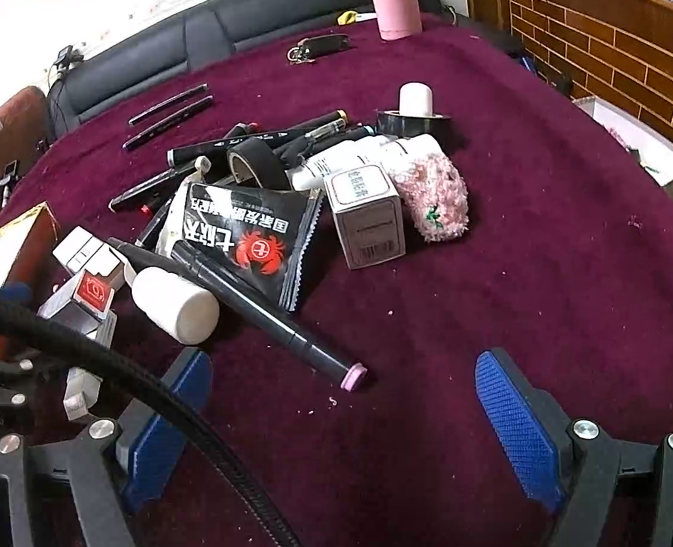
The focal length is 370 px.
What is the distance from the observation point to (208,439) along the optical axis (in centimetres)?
7.0

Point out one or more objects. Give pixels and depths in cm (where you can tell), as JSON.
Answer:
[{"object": "maroon tablecloth", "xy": [568, 279], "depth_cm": 17.2}, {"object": "wooden brick-pattern counter", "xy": [658, 58]}, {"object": "black snack packet", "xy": [245, 232], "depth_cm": 20.8}, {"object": "white bottle", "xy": [177, 303], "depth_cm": 18.7}, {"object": "pink cap", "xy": [354, 376], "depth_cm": 16.5}, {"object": "dark sofa", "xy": [216, 34], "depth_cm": 118.2}]

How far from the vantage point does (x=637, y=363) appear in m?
0.132

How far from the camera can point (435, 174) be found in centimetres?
20.3

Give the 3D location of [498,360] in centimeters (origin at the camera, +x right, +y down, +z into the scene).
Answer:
(4.8, 2.6, 10.0)

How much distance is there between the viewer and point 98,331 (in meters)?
0.187

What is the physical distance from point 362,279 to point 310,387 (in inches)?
2.71

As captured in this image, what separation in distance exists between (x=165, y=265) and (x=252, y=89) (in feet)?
1.113

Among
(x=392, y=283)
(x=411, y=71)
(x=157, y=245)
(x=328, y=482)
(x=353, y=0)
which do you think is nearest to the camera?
(x=328, y=482)

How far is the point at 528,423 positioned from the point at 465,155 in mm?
230

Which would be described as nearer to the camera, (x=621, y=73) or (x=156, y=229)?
(x=156, y=229)

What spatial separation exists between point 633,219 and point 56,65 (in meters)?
2.064

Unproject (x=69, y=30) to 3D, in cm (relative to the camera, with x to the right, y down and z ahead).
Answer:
(-133.0, -116.8, 115.0)

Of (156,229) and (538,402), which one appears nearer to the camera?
(538,402)

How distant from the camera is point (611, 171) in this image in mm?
212

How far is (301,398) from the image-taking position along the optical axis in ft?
0.556

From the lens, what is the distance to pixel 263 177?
0.739ft

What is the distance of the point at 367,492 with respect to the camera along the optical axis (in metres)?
0.134
